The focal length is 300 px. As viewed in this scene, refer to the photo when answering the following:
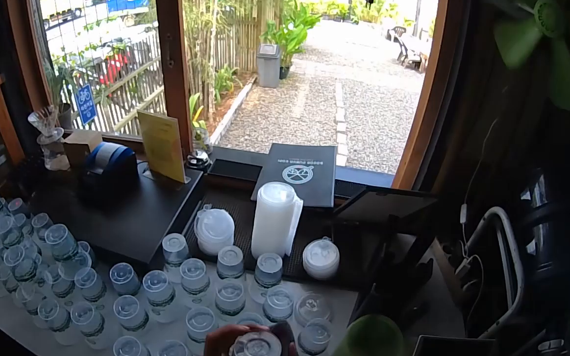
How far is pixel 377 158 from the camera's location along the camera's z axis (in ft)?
11.17

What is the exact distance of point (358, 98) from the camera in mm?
4654

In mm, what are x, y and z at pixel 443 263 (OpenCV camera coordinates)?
(494, 252, 802)

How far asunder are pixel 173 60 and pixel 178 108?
16.5 cm

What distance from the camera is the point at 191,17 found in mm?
2642

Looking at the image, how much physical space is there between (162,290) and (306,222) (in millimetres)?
446

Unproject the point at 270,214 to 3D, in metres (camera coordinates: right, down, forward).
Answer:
(-0.033, 0.084, 0.700)

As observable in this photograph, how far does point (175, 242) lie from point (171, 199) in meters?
0.24

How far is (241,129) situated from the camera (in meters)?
3.52

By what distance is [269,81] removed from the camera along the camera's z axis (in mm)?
4655

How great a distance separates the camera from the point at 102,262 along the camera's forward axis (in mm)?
692

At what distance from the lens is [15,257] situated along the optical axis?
42.5 centimetres

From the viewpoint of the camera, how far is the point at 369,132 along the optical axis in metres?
3.83

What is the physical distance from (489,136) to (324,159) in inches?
21.94

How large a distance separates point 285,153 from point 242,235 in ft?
1.21

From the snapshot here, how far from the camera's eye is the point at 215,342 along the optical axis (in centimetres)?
29.9

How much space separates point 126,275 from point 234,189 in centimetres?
47.1

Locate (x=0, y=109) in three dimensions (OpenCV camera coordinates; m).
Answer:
(-1.007, -0.261, 0.701)
